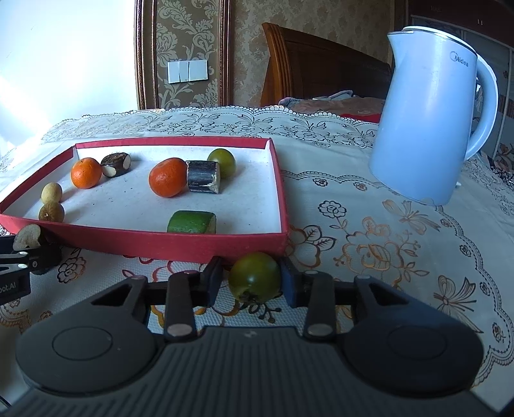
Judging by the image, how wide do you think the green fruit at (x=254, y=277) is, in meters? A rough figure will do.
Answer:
0.03 m
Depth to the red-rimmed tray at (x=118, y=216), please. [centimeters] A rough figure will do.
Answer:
21 cm
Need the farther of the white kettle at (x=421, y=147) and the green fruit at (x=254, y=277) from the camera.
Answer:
the white kettle
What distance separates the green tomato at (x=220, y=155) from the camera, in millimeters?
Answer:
261 mm
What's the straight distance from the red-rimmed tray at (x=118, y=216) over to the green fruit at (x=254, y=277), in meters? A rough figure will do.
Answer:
0.17 m
